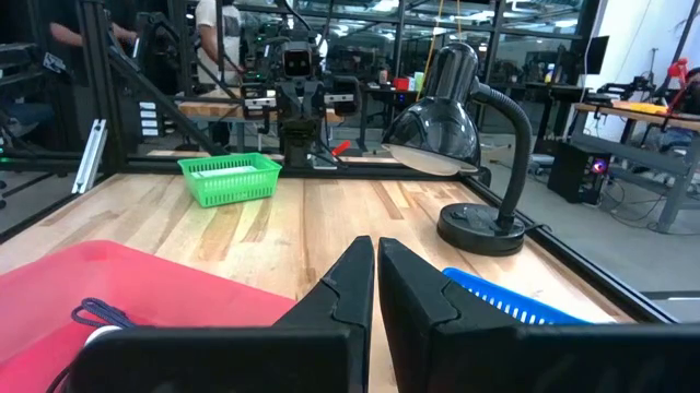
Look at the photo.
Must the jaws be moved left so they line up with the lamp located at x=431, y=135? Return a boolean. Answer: False
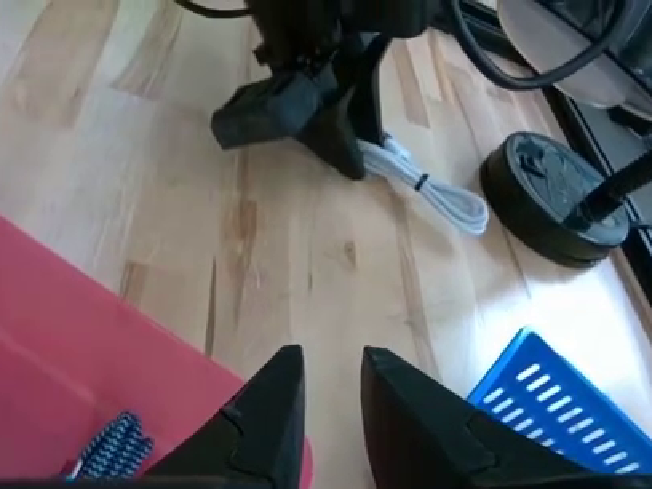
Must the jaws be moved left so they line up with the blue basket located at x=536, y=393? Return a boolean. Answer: False
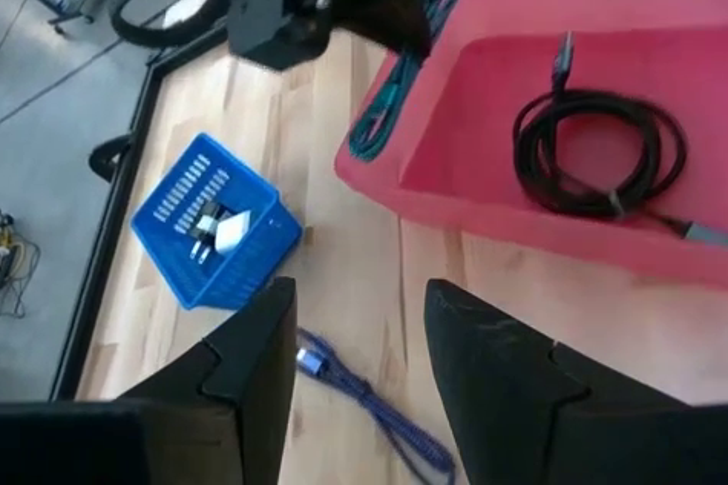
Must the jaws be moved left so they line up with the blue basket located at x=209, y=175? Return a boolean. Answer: True
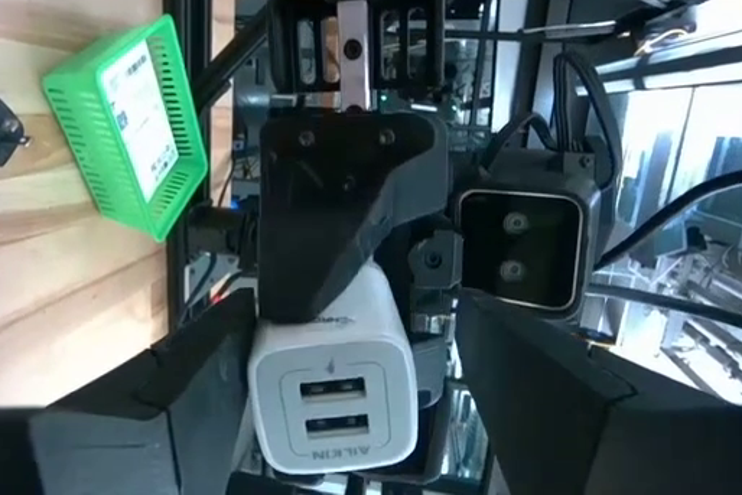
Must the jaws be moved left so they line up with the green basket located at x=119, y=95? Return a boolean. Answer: True
